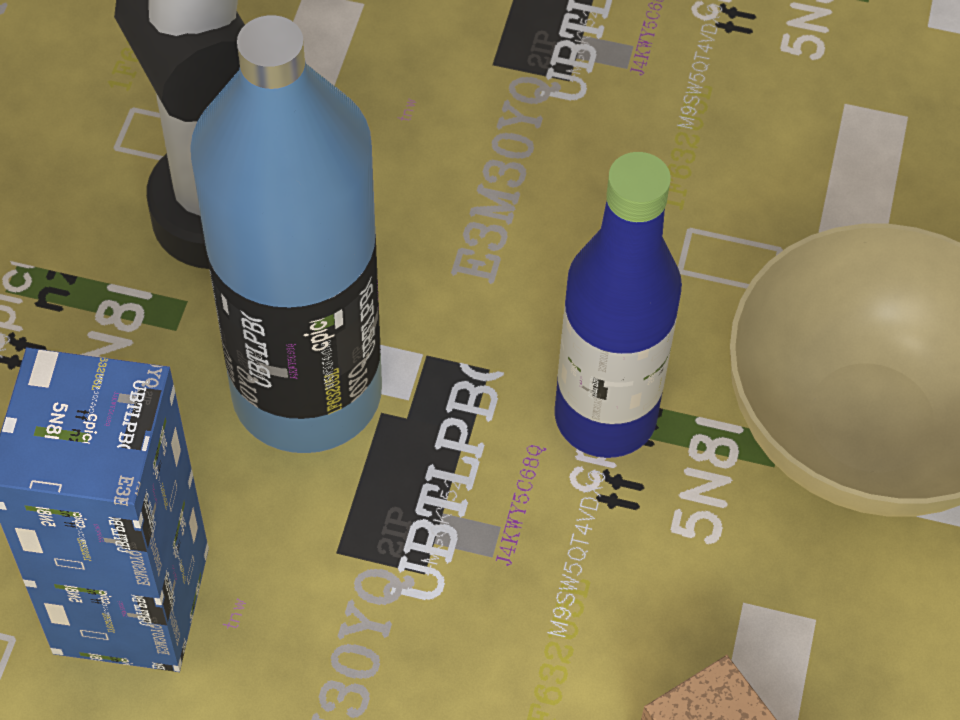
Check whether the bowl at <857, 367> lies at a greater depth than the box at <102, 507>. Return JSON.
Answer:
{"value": true}
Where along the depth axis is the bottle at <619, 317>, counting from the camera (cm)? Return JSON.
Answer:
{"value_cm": 106.2}
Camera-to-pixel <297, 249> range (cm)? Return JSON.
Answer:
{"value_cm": 100.7}
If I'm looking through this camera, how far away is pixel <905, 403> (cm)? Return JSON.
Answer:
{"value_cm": 120.3}
